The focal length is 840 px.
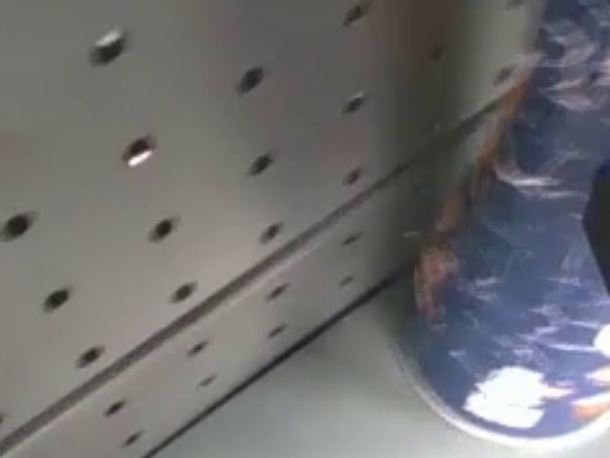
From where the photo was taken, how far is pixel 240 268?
0.190 m

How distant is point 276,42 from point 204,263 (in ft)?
0.177

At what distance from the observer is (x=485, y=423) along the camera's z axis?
22.0 centimetres

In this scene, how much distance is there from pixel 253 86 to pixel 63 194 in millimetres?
38

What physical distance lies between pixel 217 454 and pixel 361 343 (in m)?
0.051

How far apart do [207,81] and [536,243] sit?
66mm

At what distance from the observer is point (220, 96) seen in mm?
144

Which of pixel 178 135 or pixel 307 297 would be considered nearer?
pixel 178 135

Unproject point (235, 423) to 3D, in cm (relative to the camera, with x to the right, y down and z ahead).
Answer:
(-1.9, 5.2, 22.6)

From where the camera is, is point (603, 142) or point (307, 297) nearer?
point (603, 142)

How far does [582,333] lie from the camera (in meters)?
0.176

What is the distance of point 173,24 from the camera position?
126 mm

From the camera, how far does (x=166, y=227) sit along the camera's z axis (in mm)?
162

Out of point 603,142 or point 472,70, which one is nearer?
point 603,142

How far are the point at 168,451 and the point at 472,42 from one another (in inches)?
4.95

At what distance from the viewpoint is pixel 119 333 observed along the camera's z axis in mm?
175

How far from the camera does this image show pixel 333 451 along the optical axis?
224mm

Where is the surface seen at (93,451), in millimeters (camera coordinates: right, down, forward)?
(-51, 54, 202)

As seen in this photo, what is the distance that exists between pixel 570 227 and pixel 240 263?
70mm

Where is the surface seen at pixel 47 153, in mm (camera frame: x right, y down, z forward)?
(-39, -12, 127)

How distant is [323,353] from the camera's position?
0.238 metres
